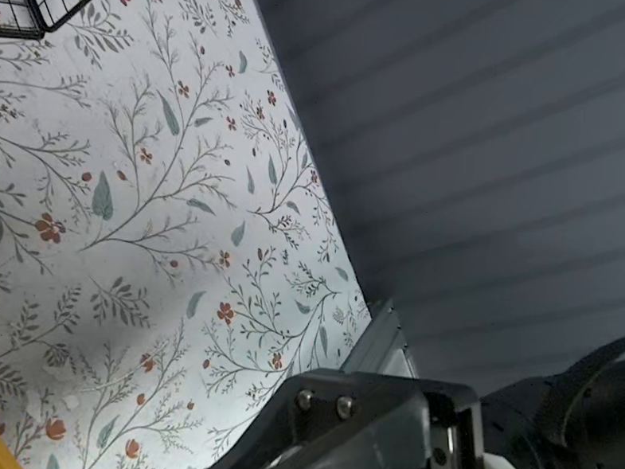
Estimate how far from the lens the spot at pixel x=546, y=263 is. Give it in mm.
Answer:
652 mm.
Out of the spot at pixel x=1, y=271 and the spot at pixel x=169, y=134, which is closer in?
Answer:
The spot at pixel x=1, y=271.
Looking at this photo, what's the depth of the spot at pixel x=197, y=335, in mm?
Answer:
408 mm.
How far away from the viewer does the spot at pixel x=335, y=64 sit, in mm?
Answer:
681 mm.
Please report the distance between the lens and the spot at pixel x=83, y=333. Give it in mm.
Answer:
324 mm.
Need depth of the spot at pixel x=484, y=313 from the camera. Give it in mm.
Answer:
700 mm.
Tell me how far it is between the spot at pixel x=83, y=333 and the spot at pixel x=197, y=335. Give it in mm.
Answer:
101 mm.
